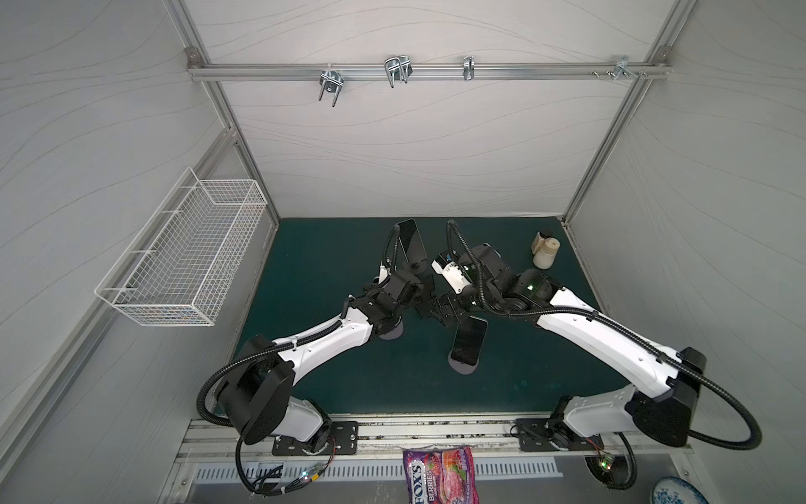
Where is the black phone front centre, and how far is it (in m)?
(475, 329), 0.745 m
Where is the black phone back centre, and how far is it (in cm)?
(408, 231), 102.2 cm
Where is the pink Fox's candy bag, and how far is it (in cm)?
(449, 476), 67.8 cm
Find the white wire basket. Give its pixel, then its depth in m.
(180, 266), 0.696 m
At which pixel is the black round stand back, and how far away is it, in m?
(412, 268), 1.093 m
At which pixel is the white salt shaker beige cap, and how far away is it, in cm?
(544, 259), 106.3 cm
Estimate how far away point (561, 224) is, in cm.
124.9
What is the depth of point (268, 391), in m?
0.421
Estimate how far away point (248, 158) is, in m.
1.026
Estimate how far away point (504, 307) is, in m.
0.515
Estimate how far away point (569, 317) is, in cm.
47.4
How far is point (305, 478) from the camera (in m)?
0.686
